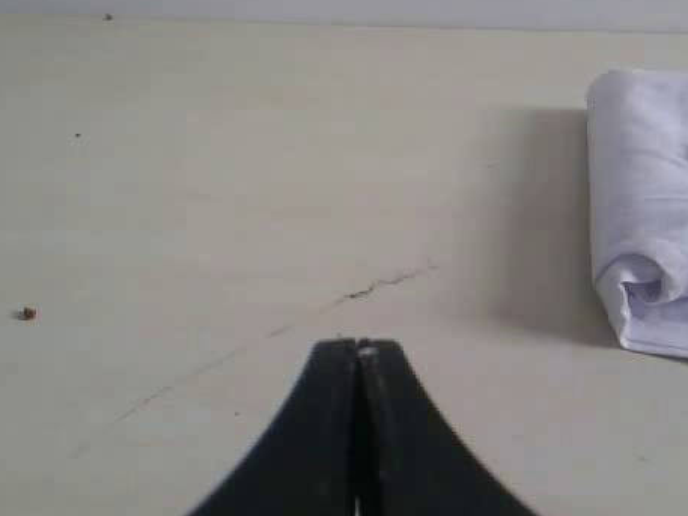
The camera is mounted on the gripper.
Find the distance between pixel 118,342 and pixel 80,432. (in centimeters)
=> about 5.1 centimetres
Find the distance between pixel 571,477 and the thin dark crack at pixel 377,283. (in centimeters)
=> about 13.6 centimetres
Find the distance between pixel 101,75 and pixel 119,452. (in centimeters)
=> about 35.6 centimetres
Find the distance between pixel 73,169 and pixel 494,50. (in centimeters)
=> about 35.8 centimetres
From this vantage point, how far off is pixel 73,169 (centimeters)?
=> about 47.6 centimetres
